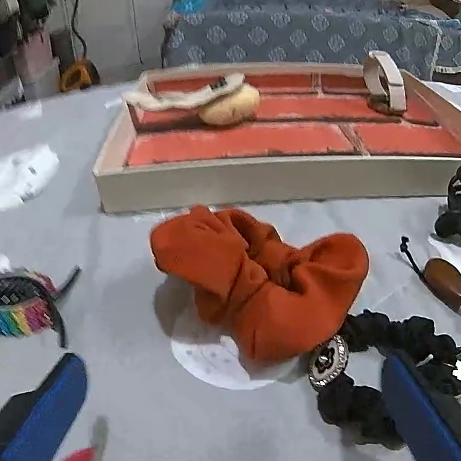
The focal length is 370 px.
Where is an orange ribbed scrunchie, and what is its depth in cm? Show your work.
Pixel: (283, 297)
Edges: (156, 264), (349, 307)
Apparent span = √((349 - 156)² + (307 - 264)²) = 198 px
Actual span ≈ 8.3 cm
Depth = focal length · actual span / apparent span = 370 · 8.3 / 198 = 15.5 cm
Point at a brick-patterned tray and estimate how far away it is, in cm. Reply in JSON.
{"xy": [316, 140], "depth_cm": 31.3}
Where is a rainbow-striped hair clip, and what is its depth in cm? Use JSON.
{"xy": [15, 301], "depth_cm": 17.3}
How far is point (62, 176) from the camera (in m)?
0.294
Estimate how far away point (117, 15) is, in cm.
279.8
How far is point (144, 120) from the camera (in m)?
0.363
